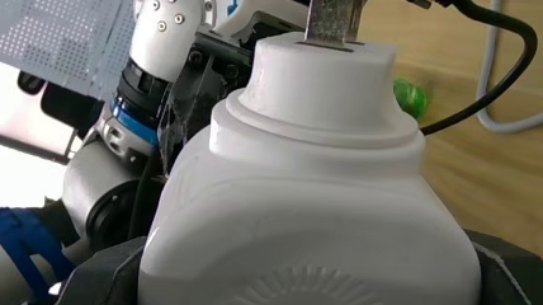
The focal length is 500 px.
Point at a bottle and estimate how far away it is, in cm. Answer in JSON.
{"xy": [308, 281], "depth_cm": 7.8}
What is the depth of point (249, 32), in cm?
19.8
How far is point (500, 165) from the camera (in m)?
0.374
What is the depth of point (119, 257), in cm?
8.7
